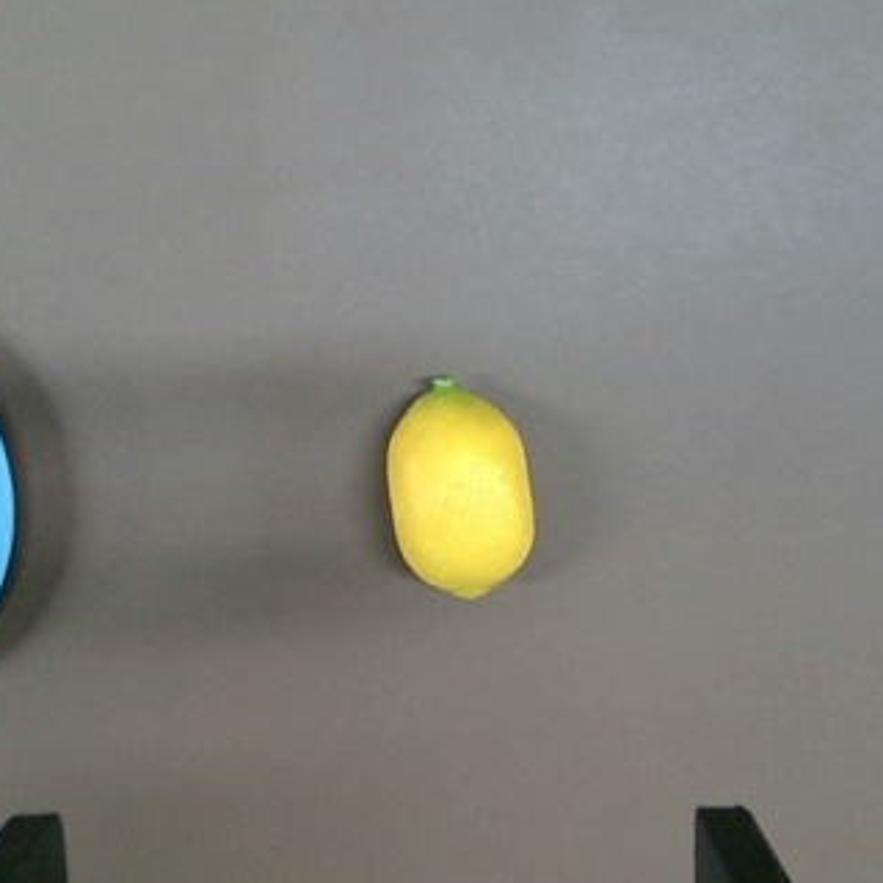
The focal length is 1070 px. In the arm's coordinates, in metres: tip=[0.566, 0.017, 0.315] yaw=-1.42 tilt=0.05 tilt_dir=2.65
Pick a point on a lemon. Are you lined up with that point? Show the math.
Lemon: at (456, 456)
Where the gripper would land: (439, 479)
Gap right in the picture ≈ 0.007 m
Gap up in the picture ≈ 0.009 m
Picture right, in the arm's axes = (cos(yaw), sin(yaw)) = (cos(-1.42), sin(-1.42)) = (0.150, -0.989)
Picture up, in the arm's axes = (-sin(yaw), cos(yaw)) = (0.989, 0.150)
Move = gap right × picture right + gap up × picture up = 0.007 × (0.150, -0.989) + 0.009 × (0.989, 0.150) = (0.010, -0.006) m
Goal = tip + move = (0.566, 0.017) + (0.010, -0.006) = (0.576, 0.011) m
Distance to move = √(0.010² + (-0.006)²) = 0.012 m
Lined up (within 0.02 m)? 0.012 < 0.02, so yes
